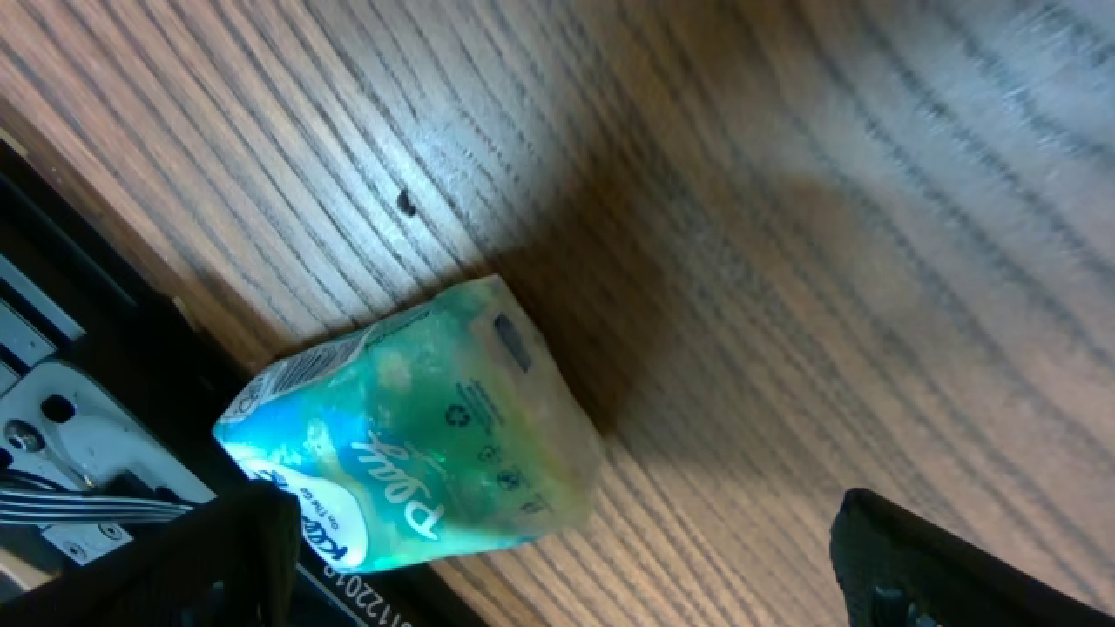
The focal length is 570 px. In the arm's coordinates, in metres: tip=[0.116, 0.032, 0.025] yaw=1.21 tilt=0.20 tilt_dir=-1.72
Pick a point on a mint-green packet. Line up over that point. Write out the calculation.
Mint-green packet: at (415, 425)
Spot straight below the gripper: (571, 450)
Error right in the image ≈ -0.029 m
Error up in the image ≈ 0.006 m
Image right, in the arm's axes = (cos(yaw), sin(yaw)) = (cos(1.21), sin(1.21)) = (0.353, 0.936)
Image up, in the arm's axes = (-sin(yaw), cos(yaw)) = (-0.936, 0.353)
Move = error right × image right + error up × image up = -0.029 × (0.353, 0.936) + 0.006 × (-0.936, 0.353) = (-0.016, -0.025) m
Goal = tip + move = (0.116, 0.032) + (-0.016, -0.025) = (0.100, 0.007) m
Distance to move = √((-0.016)² + (-0.025)²) = 0.030 m
Lined up before moving (within 0.02 m)? 0.030 ≥ 0.02, so no
